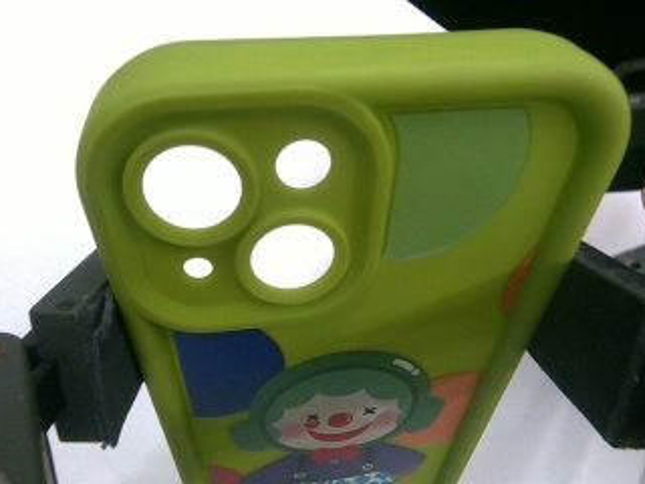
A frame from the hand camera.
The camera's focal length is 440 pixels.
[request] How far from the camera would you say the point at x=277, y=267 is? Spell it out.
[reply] twenty-four centimetres
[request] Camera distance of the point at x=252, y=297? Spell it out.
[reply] six centimetres
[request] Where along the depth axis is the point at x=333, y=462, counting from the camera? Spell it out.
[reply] ten centimetres
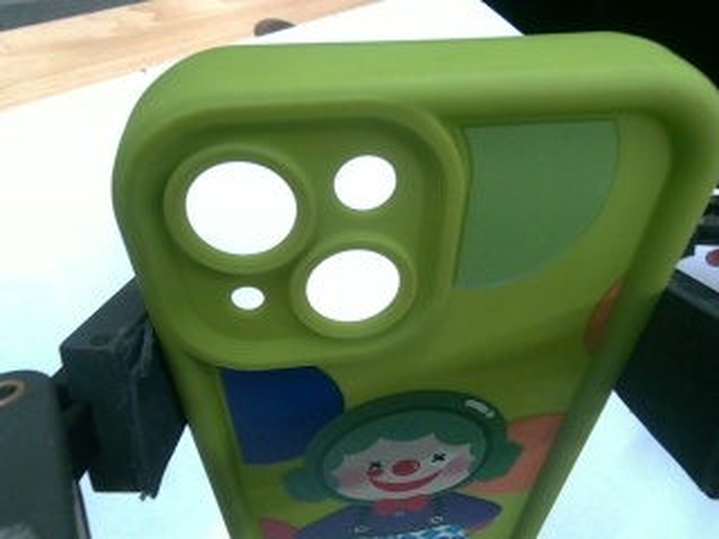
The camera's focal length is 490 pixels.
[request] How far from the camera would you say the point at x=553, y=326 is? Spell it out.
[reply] seven centimetres
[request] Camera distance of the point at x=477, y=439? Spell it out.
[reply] eight centimetres
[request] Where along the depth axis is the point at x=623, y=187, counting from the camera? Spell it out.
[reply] six centimetres
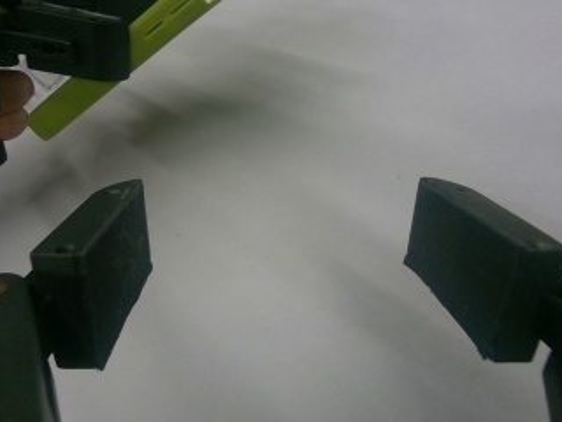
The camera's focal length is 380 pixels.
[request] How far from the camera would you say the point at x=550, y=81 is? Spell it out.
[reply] sixteen centimetres
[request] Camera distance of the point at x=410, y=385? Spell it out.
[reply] thirteen centimetres
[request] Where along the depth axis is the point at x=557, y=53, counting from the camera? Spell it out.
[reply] seventeen centimetres
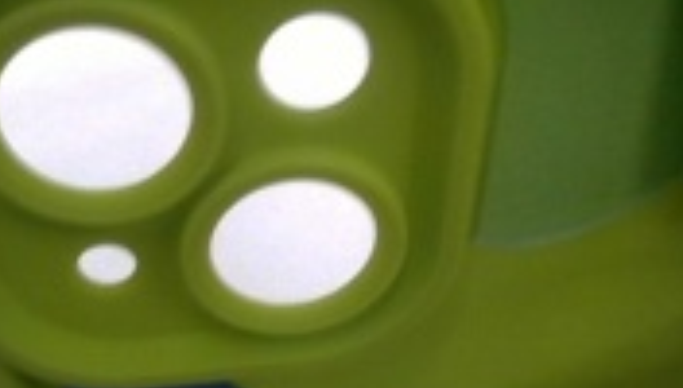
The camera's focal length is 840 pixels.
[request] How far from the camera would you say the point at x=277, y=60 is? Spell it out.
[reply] twenty-eight centimetres
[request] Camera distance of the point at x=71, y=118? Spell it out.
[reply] twenty-four centimetres
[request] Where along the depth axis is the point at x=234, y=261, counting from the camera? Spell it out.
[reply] twenty-three centimetres
